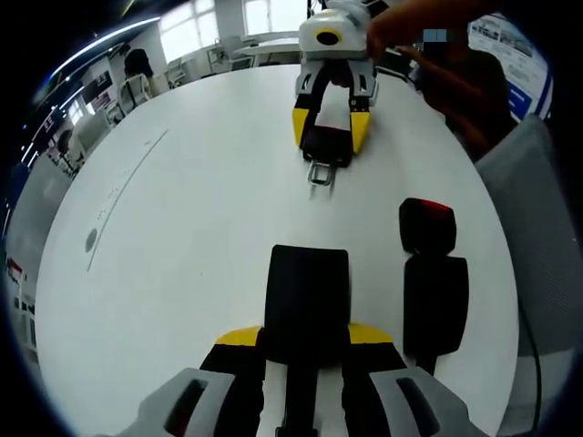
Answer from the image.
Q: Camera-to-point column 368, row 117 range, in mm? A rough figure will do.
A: 167 mm
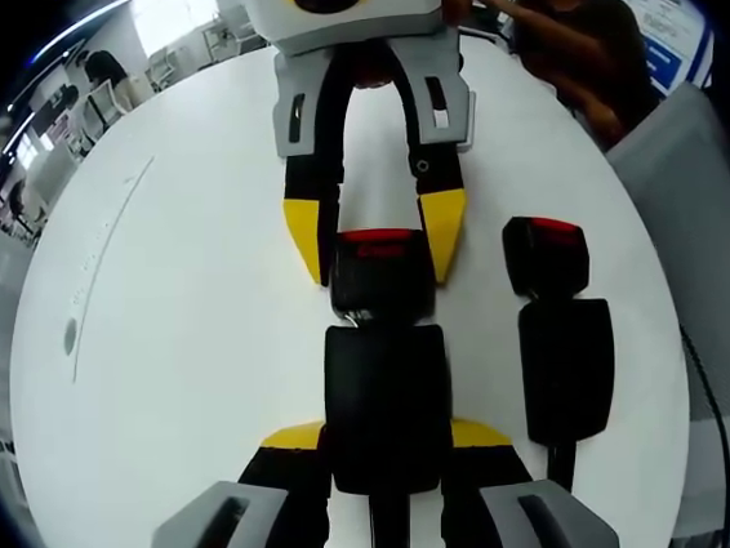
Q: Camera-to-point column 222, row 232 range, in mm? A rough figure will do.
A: 183 mm
